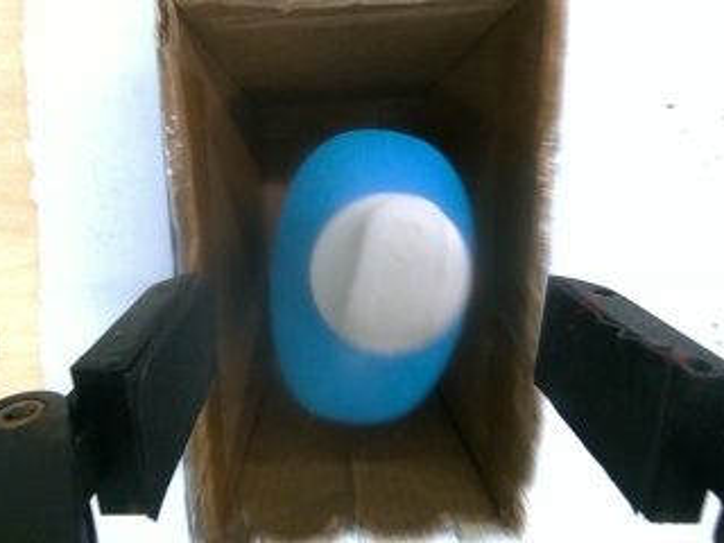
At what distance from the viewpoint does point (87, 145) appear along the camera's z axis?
0.297 meters

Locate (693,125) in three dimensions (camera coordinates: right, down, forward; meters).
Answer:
(0.213, -0.094, 0.331)

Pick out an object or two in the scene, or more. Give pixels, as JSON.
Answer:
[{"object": "white cap", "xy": [378, 277]}]

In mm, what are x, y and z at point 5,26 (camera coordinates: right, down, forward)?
(-218, -151, 283)

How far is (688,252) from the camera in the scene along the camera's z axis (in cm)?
34.3

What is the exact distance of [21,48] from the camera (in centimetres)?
28.6

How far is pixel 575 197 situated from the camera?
1.086 feet

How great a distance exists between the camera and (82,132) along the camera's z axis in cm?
29.5

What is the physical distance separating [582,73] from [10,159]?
1.211 ft

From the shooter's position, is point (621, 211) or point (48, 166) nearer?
point (48, 166)

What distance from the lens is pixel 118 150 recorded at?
0.299m

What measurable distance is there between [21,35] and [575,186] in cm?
36.2

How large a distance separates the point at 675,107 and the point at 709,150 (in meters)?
0.037

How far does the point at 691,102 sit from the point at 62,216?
411 millimetres

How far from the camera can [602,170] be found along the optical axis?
0.330m

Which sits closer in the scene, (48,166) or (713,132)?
(48,166)

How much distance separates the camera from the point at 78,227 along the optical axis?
305 mm
